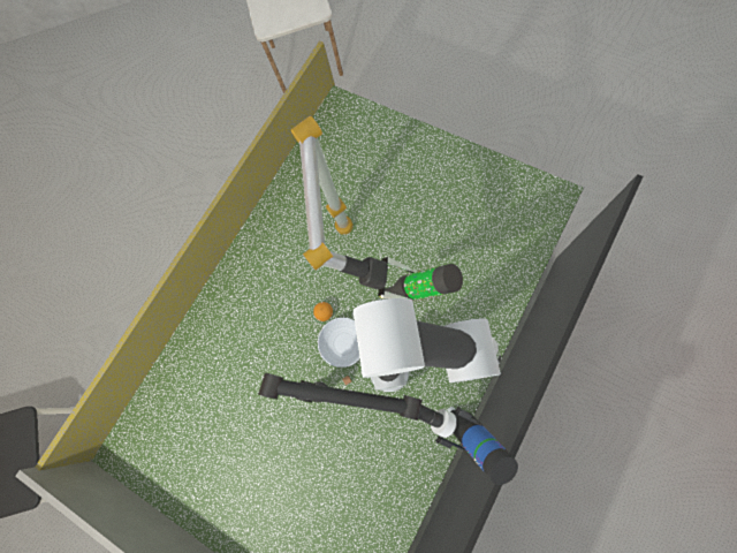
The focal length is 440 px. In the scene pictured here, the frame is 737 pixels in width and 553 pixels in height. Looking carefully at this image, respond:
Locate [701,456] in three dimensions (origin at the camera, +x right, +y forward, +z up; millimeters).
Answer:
(1547, 2037, -836)

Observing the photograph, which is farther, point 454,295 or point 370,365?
point 454,295

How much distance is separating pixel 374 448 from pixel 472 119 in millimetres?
2004

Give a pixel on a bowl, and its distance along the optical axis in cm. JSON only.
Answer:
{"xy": [339, 342], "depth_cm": 160.8}

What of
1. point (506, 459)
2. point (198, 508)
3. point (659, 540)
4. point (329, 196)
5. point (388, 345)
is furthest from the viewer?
point (659, 540)

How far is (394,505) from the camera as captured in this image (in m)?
1.447

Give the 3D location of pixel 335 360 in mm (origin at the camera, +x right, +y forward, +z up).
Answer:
(-118, 1578, -300)

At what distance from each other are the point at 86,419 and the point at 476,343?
4.418 ft

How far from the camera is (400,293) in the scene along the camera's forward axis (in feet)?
4.128

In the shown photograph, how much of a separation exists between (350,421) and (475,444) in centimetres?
45.3

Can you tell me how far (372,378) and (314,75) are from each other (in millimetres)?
1200

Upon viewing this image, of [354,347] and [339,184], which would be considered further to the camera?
[339,184]

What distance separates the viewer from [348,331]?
1613mm

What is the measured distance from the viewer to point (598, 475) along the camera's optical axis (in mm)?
2064

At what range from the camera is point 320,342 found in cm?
158.0

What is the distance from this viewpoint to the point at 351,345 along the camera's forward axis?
1.600 metres

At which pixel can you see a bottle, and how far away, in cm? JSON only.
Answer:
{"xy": [428, 282], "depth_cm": 116.1}

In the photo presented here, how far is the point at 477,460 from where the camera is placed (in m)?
1.255

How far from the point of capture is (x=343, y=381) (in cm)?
154.9
